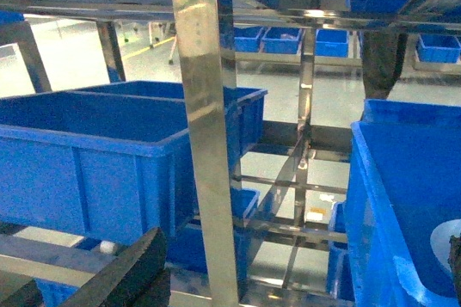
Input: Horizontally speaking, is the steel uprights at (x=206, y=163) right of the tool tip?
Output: Nope
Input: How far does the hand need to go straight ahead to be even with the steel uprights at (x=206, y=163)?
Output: 22.0 cm along the approach axis.
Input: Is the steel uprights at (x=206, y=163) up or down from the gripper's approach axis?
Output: Shift down.
